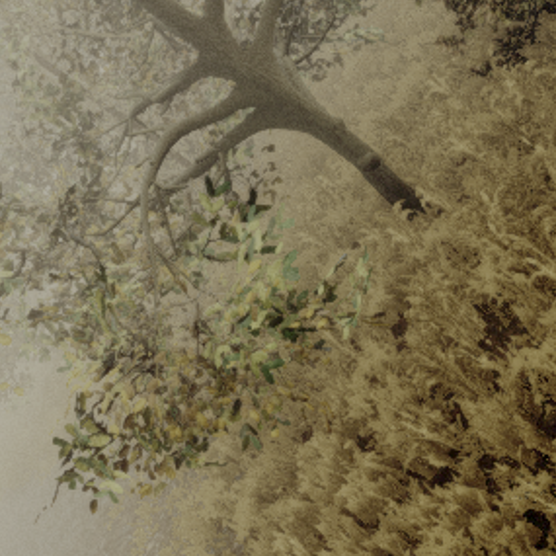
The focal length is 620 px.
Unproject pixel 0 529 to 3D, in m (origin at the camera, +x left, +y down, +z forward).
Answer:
(7.10, 6.42, 15.06)

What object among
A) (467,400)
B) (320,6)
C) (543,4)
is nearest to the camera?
(467,400)

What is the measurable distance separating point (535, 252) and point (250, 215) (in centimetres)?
192

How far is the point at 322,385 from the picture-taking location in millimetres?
6413

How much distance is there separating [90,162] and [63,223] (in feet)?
6.73

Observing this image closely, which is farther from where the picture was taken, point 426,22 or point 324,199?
point 426,22

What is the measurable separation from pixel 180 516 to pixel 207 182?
17.4ft

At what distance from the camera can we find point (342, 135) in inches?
250

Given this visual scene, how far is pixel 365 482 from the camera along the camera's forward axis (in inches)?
196

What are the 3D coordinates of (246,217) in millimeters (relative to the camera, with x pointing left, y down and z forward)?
(219, -379, 3908)

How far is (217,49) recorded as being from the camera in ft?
19.8

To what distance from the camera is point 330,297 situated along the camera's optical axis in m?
4.89

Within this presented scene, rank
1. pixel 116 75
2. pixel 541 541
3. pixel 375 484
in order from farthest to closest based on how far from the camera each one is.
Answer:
1. pixel 116 75
2. pixel 375 484
3. pixel 541 541

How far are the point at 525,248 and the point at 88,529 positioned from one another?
8582 millimetres

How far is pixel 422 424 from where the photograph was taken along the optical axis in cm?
454

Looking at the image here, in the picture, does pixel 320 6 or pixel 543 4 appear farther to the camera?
pixel 320 6

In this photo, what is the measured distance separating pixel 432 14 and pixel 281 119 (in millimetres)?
4812

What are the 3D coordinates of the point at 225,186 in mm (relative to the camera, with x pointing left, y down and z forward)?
(349, -570, 3862)

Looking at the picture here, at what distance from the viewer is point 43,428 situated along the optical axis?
1676 cm

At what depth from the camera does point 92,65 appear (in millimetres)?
7961

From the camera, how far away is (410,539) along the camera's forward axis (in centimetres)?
465

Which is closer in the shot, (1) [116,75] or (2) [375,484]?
(2) [375,484]

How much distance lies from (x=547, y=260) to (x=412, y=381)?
1.18 metres
